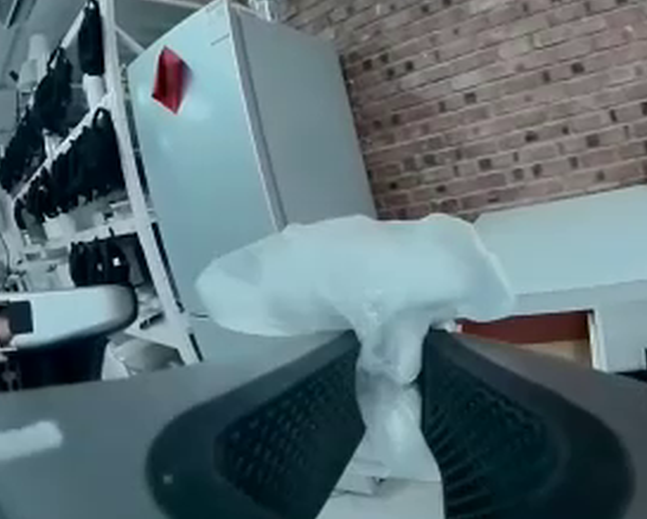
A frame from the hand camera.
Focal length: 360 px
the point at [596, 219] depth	74.5 cm
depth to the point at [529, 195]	103.9 cm
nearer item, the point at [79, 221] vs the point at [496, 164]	the point at [496, 164]
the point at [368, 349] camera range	10.8 cm
